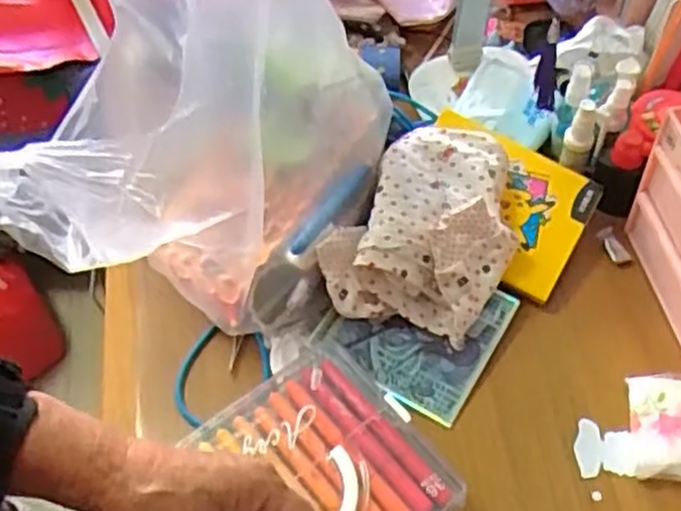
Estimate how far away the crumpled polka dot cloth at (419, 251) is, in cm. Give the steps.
Edges: (485, 133), (368, 320)
Actual size ≈ 19.5 cm
Size in the image = √((485 − 368)² + (320 − 133)²) = 221 px
Focal length ≈ 770 px
Depth = focal length × actual size ÷ size in the image = 770 × 19.5 ÷ 221 = 67.9 cm
